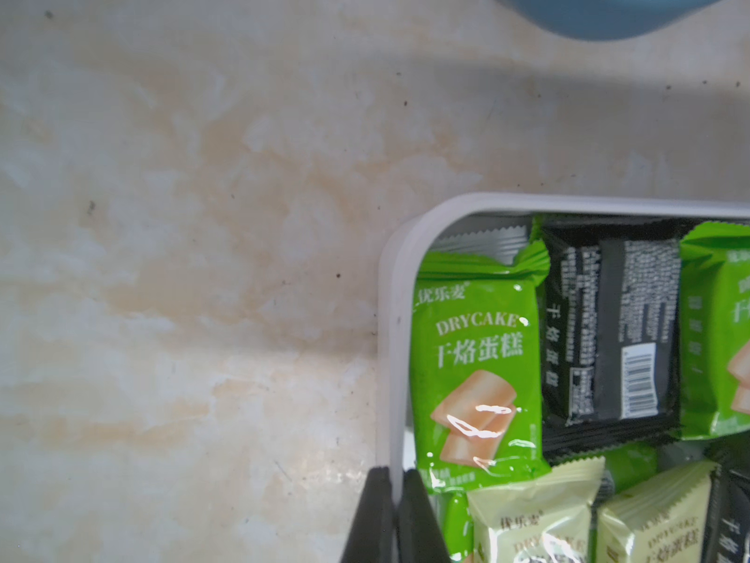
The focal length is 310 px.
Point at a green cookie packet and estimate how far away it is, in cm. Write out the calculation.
Location: (746, 266)
Edge pixels: (744, 429), (746, 225)
Size in pixels = sqrt((746 - 744)^2 + (429 - 225)^2) = 204 px
True size ≈ 6.2 cm
Distance = focal length * true size / size in pixels = 310 * 6.2 / 204 = 9.4 cm
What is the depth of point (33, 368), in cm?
11.1
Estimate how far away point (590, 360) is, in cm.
10.0
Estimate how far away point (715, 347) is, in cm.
9.8
